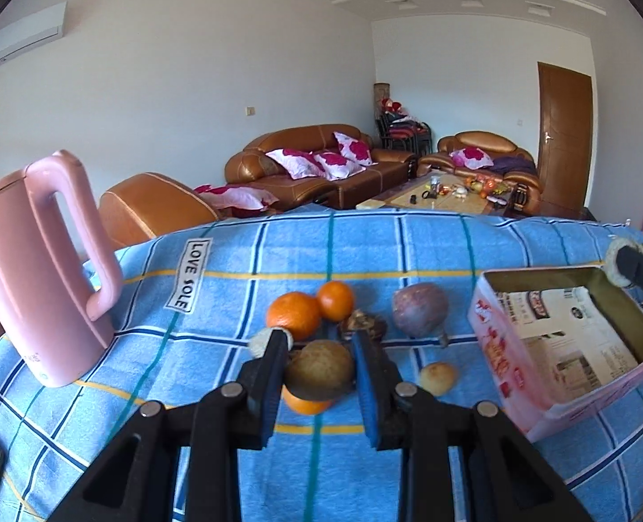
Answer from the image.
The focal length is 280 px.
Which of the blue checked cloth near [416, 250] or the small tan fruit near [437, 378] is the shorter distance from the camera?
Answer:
The nearer to the camera, of the blue checked cloth near [416, 250] and the small tan fruit near [437, 378], is the small tan fruit.
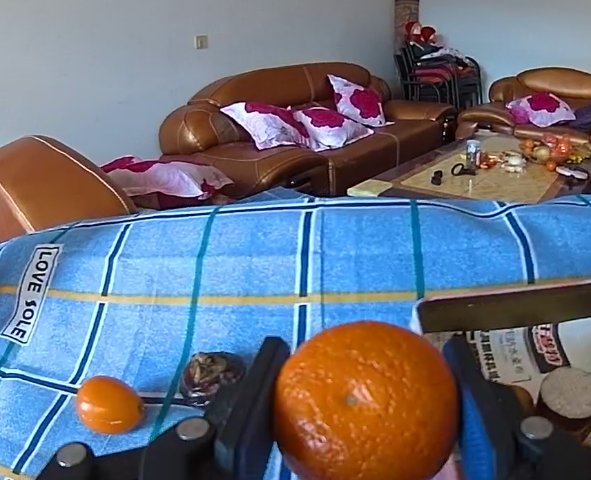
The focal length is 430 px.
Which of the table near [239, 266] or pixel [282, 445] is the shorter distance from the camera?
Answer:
The nearer to the camera, of the table near [239, 266] and pixel [282, 445], is pixel [282, 445].
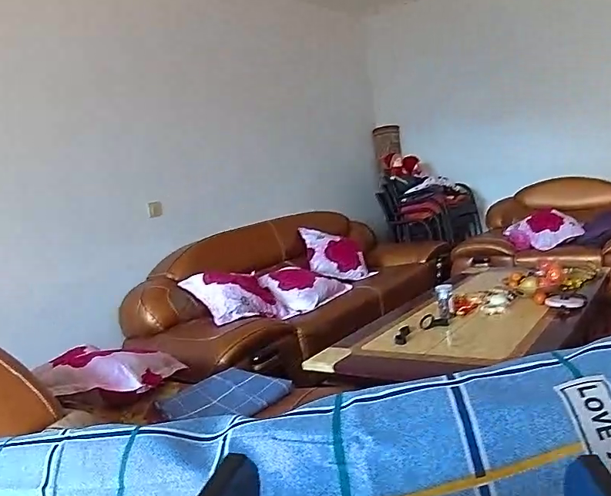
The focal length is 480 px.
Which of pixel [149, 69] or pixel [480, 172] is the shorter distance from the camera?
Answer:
The nearer to the camera, of pixel [149, 69] and pixel [480, 172], is pixel [149, 69].
